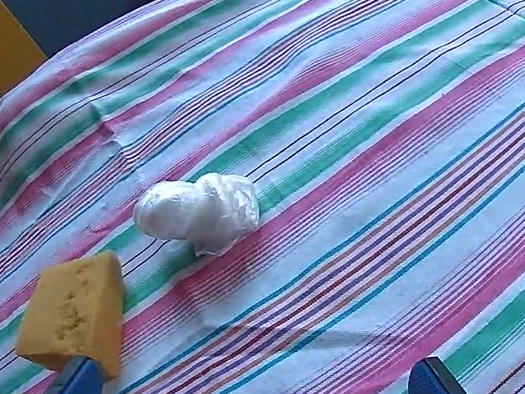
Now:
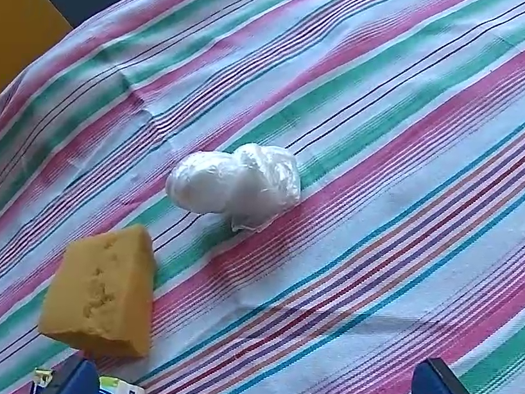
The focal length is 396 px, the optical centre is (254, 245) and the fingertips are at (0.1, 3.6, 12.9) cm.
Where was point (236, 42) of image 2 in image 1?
[201, 74]
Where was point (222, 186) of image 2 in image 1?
[184, 214]
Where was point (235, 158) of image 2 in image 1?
[197, 187]
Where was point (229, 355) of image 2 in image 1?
[194, 372]
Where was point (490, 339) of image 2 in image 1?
[441, 348]
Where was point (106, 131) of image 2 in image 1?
[77, 161]
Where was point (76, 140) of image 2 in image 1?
[49, 169]
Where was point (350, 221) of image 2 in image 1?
[305, 243]
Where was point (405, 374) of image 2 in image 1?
[361, 384]
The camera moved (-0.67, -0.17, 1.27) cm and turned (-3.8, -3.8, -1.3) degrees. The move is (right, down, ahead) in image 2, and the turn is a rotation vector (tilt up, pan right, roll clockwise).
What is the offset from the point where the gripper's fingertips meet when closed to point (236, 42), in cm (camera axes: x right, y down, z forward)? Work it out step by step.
In image 1: (201, 74)
Lens distortion: too large to triangulate
Estimated depth: about 28.8 cm
Right of the camera: about -1.5 cm
Down from the camera: about -16.3 cm
Offset = (right, down, depth) - fingertips = (-1.5, -16.3, 28.8) - (0.1, 3.6, 12.9) = (-1.6, -19.9, 15.9) cm
Between the fingers? no
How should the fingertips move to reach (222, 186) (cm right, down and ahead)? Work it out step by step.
In image 1: (184, 214)
Lens distortion: small
With the camera's turn undone = (184, 214) rotated by (3.8, 3.8, 1.3) degrees = (211, 187)
Disparity in x = 211 - 222 = -11 px
Pixels from centre = 211 - 254 = -43 px
Depth = (focal length * move right - pixels from centre * move ahead) / disparity = (396 * (-0.67) - (-43) * 1.27) / (-11) = (-265.32 - (-54.61)) / (-11) = -210.71 / (-11) = 19.2 cm
Right of the camera = (x - centre x) * depth / focal length = (222 - 254) * 19.2 / 396 = -1.6 cm
Down from the camera = (y - centre y) * depth / focal length = (186 - 245) * 19.2 / 396 = -2.9 cm
Offset = (right, down, depth) - fingertips = (-1.6, -2.9, 19.2) - (0.1, 3.6, 12.9) = (-1.7, -6.5, 6.3) cm
Between the fingers? no
